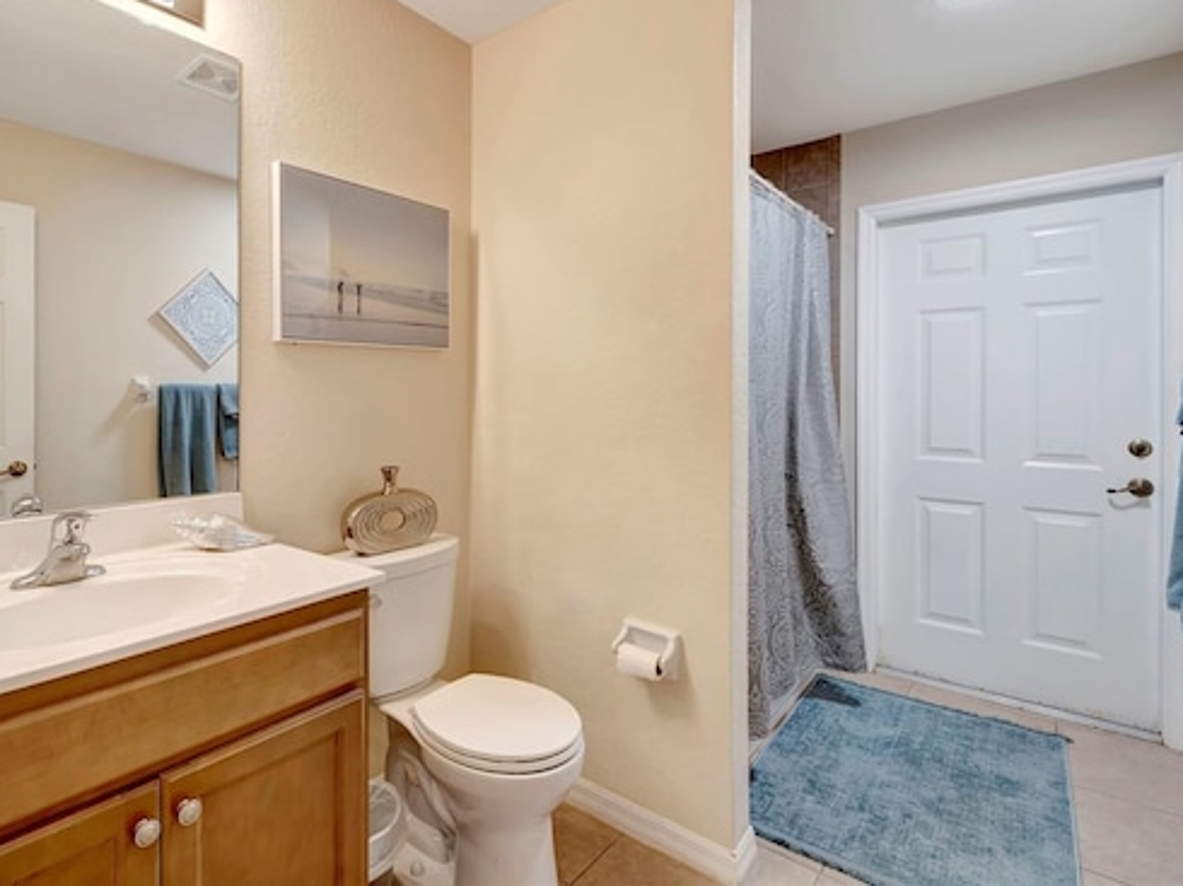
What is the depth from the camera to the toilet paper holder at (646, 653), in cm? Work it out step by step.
Edge pixels: (611, 650), (681, 650)
Physical size parallel to the image plane ≈ 18.3 cm
Apparent size = 681 - 611 = 70 px
Focal length ≈ 660 px
Depth = focal length · physical size / apparent size = 660 · 18.3 / 70 = 172.5 cm
